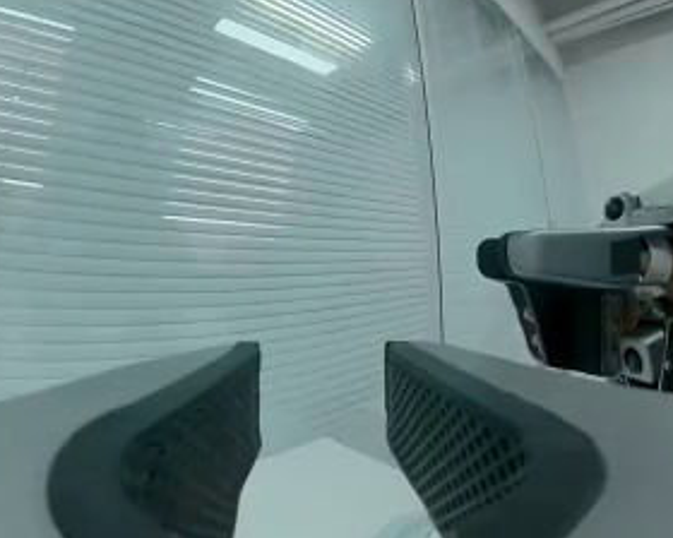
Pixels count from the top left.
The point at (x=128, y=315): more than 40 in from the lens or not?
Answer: no
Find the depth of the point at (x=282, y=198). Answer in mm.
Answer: 644 mm
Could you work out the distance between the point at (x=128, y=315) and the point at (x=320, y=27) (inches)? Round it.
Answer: 28 in
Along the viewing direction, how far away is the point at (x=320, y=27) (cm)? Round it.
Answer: 69 cm
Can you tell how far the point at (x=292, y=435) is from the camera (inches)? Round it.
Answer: 26 in
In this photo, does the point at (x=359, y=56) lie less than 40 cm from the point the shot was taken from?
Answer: no
